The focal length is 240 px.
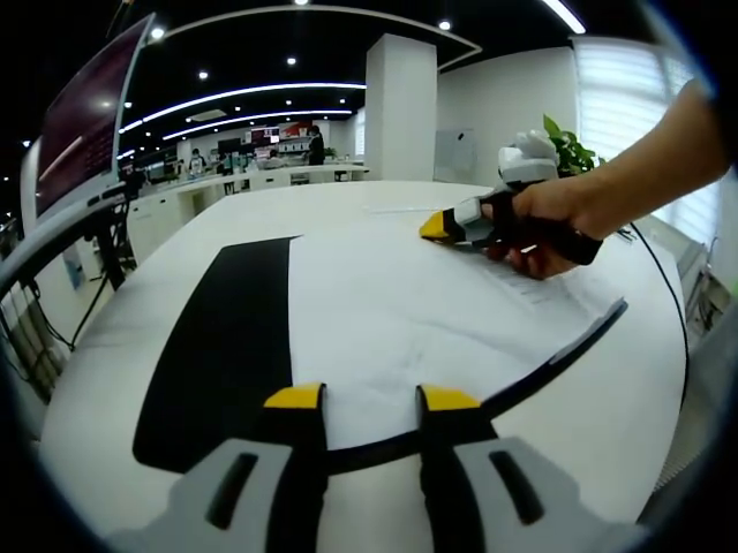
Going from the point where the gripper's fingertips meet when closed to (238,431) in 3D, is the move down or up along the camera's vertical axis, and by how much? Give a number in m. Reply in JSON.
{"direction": "down", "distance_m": 0.021}

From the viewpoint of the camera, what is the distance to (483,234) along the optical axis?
0.773 ft

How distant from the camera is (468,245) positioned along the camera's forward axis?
11.63 inches

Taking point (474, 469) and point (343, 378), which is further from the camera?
point (343, 378)

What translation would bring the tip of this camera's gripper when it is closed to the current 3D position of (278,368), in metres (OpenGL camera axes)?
(-0.061, 0.002, -0.018)

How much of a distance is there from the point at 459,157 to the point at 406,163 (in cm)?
91.7

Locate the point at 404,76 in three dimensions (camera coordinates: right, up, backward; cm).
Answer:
(38.2, 236.2, -212.8)

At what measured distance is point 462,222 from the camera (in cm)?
23.9

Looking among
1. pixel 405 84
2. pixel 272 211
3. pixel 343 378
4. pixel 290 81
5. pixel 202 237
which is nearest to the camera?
pixel 343 378

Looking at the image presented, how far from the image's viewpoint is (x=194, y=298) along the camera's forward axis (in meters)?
0.194

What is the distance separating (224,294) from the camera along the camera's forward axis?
205 millimetres

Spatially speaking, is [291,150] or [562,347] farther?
[291,150]

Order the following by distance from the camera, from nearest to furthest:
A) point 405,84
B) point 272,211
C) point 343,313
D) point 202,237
point 343,313 < point 202,237 < point 272,211 < point 405,84

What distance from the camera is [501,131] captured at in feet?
7.586

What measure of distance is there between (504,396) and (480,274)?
13.9 centimetres

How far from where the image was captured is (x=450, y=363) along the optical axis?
0.437 feet

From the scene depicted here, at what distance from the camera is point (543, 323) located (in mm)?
155

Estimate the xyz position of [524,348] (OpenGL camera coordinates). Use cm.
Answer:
(10.3, -4.9, -13.5)

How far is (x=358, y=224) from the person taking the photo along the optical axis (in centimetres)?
40.2

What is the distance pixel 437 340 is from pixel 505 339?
0.049 metres

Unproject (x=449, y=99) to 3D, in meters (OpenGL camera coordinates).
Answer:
(1.233, 2.823, -2.974)

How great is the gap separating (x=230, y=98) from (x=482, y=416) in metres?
6.362

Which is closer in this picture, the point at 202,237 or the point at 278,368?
the point at 278,368

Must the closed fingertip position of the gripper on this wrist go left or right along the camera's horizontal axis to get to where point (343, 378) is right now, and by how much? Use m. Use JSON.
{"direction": "left", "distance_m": 0.020}

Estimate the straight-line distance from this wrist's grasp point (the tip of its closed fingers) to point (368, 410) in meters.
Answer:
0.012

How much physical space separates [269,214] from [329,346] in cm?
42.7

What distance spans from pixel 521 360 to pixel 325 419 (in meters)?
0.122
